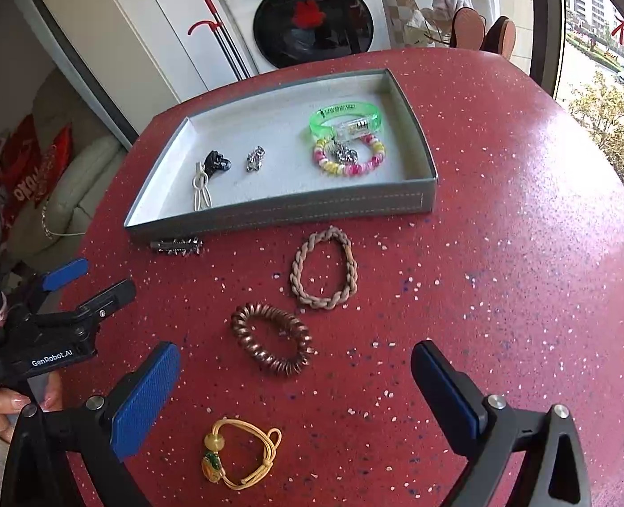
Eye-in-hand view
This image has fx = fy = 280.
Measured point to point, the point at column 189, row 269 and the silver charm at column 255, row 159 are 12.9 cm apart.
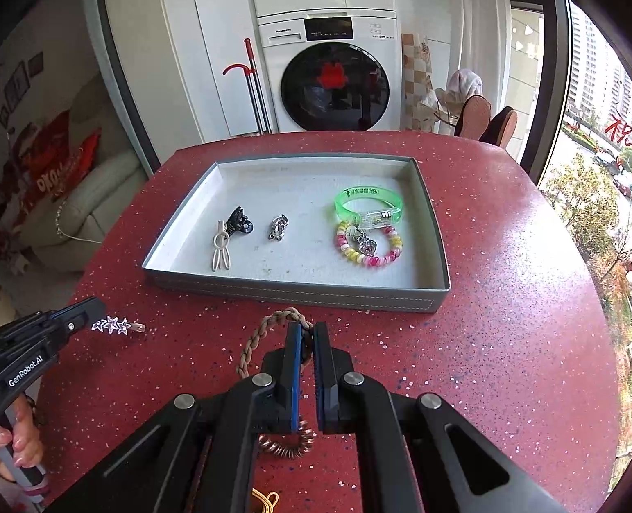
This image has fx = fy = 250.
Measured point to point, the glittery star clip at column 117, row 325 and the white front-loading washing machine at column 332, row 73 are 115.7 cm apart.
